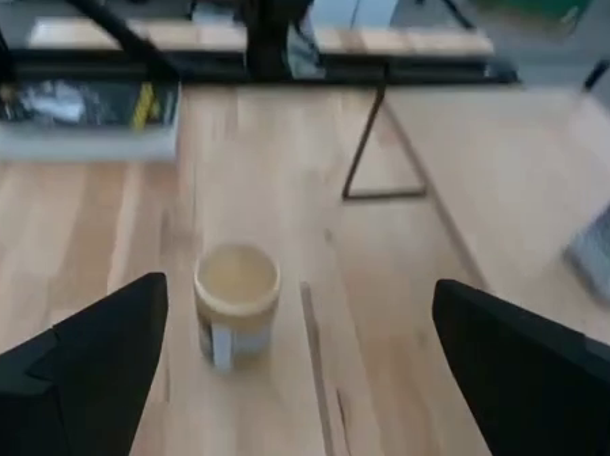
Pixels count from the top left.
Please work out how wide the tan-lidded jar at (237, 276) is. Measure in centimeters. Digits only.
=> 5.3
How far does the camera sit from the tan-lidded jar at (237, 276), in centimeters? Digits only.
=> 29.4
